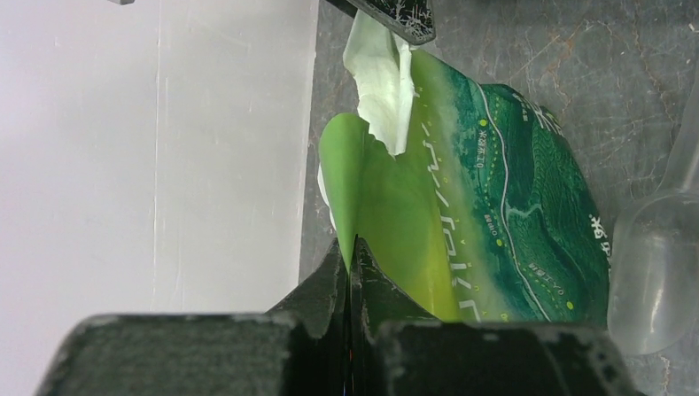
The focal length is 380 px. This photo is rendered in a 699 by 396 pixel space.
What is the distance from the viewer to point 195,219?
1.892ft

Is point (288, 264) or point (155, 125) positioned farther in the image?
point (288, 264)

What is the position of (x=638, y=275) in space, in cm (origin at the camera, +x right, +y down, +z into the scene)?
(23.3, 6.2, 30.2)

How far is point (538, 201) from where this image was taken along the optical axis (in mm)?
256

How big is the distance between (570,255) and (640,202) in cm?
9.7

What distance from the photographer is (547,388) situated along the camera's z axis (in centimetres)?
3.0

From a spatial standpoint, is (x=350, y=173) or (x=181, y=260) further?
(x=181, y=260)

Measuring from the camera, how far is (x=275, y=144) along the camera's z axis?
0.637 m

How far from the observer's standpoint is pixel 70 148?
1.540 ft

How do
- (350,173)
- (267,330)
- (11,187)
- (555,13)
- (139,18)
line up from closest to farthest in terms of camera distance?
(267,330)
(350,173)
(555,13)
(11,187)
(139,18)

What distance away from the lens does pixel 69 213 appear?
47.9 cm

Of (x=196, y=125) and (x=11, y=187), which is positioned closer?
(x=11, y=187)

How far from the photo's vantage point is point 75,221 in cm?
48.4

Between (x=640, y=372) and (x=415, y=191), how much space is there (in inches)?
10.86

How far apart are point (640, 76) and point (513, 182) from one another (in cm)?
16.2

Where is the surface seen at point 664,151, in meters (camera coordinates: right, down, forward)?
(0.243, -0.036, 0.288)

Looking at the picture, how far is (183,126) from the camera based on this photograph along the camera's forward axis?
0.546m

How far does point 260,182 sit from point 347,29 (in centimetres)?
27.6

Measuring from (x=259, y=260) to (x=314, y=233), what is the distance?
0.345 feet

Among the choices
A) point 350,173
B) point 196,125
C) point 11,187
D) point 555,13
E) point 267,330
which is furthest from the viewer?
point 196,125

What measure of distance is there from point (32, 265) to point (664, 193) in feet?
2.152

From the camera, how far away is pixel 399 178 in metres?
0.181

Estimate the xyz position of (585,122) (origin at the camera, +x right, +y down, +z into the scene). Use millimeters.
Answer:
(207, -66, 330)
